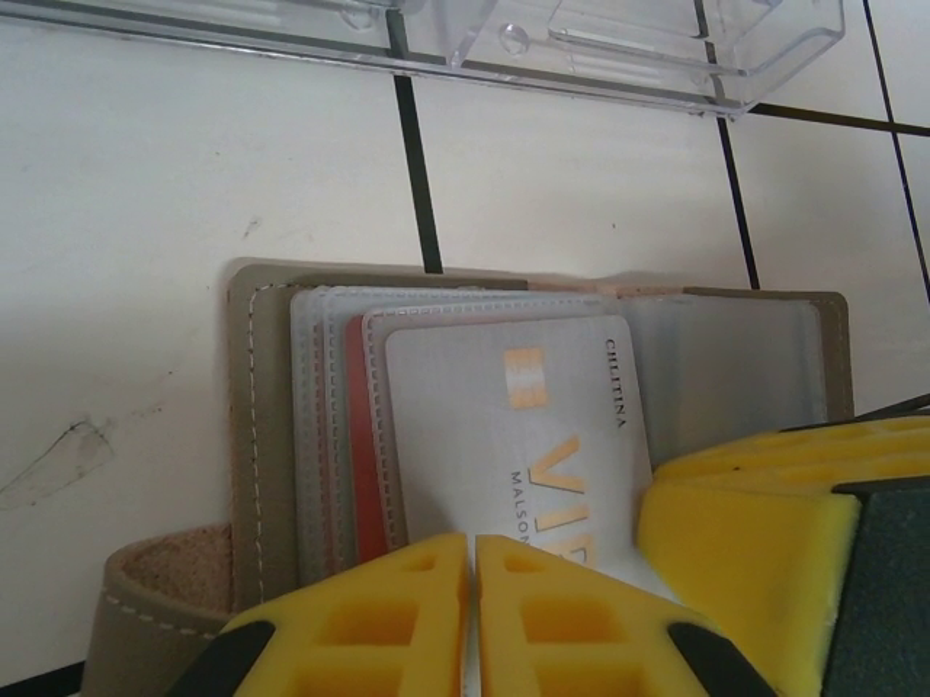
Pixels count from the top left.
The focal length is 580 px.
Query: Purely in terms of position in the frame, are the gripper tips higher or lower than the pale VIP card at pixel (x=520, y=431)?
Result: In the frame, the gripper tips appear lower than the pale VIP card at pixel (x=520, y=431).
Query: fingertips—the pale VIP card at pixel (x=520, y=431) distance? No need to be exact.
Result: It measures 1 inch.
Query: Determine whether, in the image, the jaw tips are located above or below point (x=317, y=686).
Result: The jaw tips appear above point (x=317, y=686) in the image.
